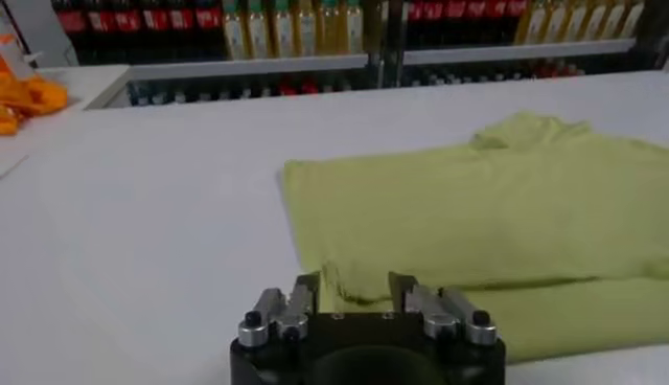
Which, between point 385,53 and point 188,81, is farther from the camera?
point 188,81

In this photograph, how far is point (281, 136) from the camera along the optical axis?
1.659ft

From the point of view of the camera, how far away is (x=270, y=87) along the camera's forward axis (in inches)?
49.49

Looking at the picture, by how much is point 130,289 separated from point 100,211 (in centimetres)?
13.0

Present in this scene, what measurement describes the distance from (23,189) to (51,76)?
0.48 metres

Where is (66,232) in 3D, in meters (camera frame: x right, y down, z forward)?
(-0.270, 0.035, 0.344)

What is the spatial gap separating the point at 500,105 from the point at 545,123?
0.09 metres

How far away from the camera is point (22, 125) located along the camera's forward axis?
21.18 inches

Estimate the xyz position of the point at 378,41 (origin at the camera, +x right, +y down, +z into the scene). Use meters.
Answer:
(0.130, -0.459, 1.008)

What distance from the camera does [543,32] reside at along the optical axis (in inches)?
46.13

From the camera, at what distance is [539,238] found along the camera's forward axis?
13.47 inches

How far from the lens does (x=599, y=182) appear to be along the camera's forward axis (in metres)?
0.42

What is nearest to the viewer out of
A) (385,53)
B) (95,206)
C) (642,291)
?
(642,291)

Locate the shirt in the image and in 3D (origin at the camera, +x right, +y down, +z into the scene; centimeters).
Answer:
(491,199), at (17.9, 0.1, 39.0)

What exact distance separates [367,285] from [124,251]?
0.23 meters

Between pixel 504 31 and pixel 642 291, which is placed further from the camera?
pixel 504 31

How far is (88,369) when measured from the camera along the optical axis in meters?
0.24

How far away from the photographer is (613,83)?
2.298 feet
